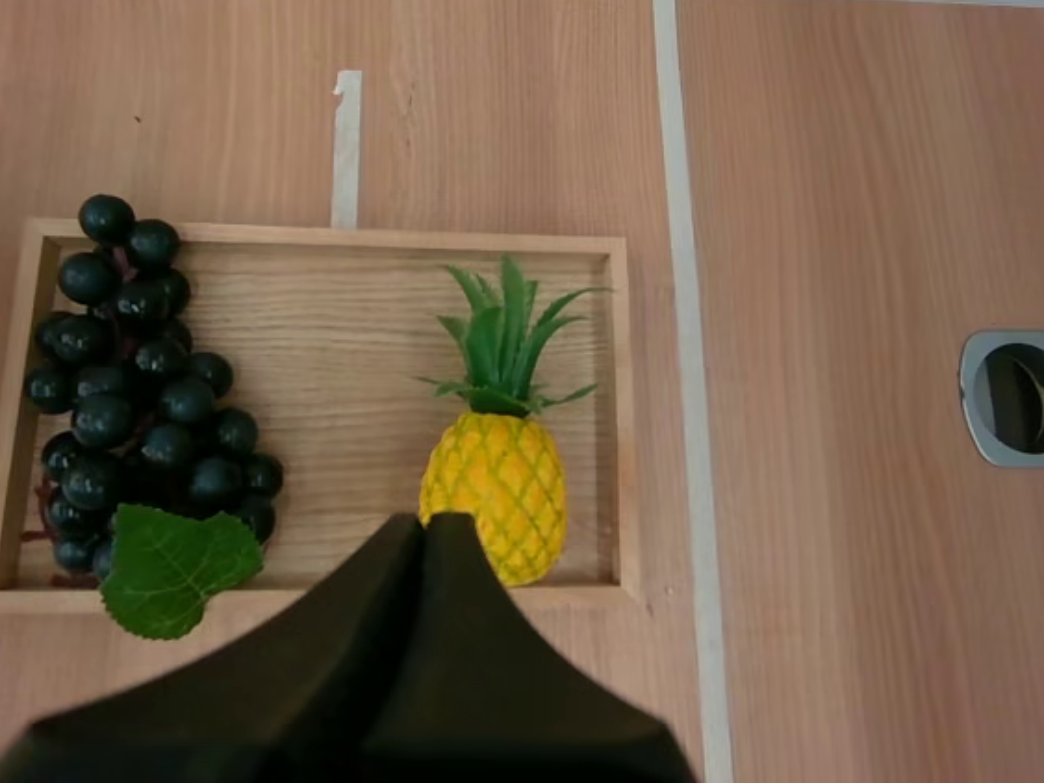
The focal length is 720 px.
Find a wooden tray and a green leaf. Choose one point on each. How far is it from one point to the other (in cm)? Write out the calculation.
Wooden tray: pixel (319, 314), depth ≈ 32.4 cm
Green leaf: pixel (171, 561), depth ≈ 25.9 cm
Offset in the image plane ≈ 9.9 cm
Depth offset = 32.4 − 25.9 = 6.5 cm
Total distance = √(offset in the image plane² + depth offset²) = √(9.9² + 6.5²) = 11.8 cm
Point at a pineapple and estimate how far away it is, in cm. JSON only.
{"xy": [494, 468], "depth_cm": 26.0}
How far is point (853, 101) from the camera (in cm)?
38.2
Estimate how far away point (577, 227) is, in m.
0.353
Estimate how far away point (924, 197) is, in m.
0.374
